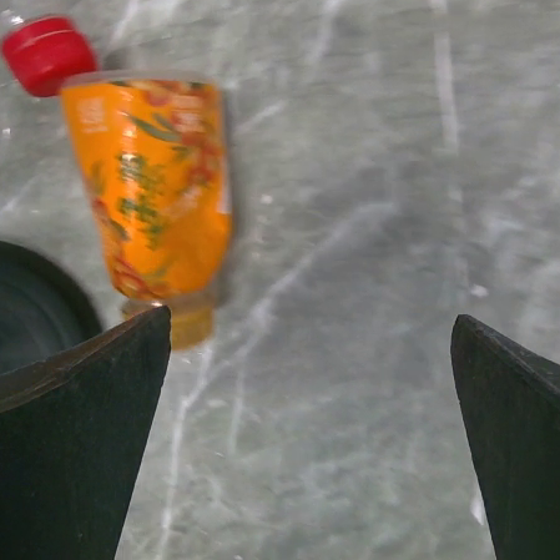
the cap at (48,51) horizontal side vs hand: left
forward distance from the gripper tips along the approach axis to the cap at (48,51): 4 in
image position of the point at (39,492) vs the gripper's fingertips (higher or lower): lower
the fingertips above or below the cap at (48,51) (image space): below
